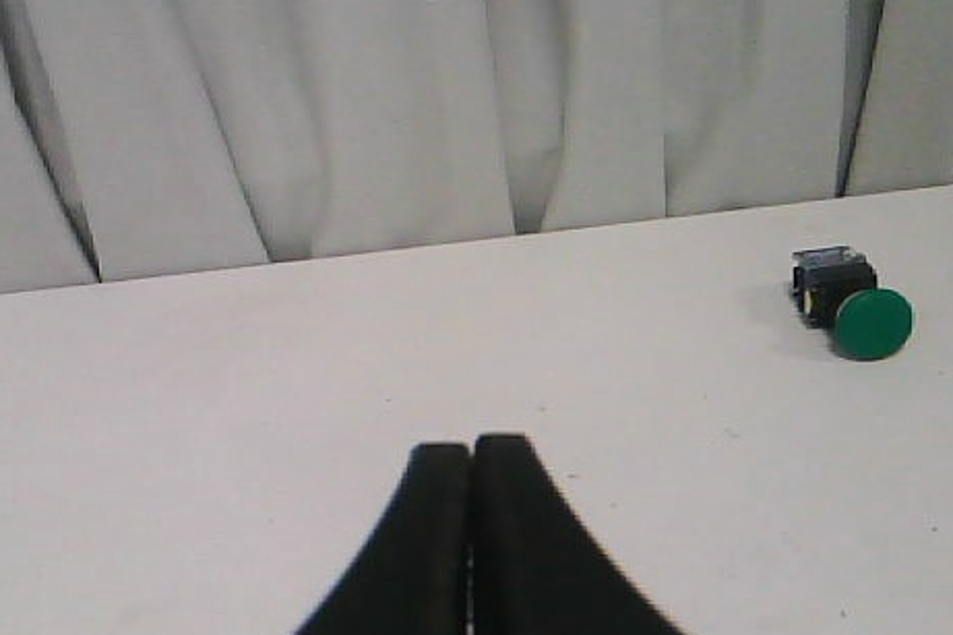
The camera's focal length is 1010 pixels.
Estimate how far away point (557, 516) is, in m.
0.10
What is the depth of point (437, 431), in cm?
49.0
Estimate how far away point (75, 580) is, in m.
0.42
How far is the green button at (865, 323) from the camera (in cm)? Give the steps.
Actual size ≈ 3.6 cm
Edges: (836, 323), (912, 323)
Size in pixels = 912 − 836 = 76 px
Depth = focal length × actual size ÷ size in pixels = 1010 × 3.6 ÷ 76 = 47.8 cm
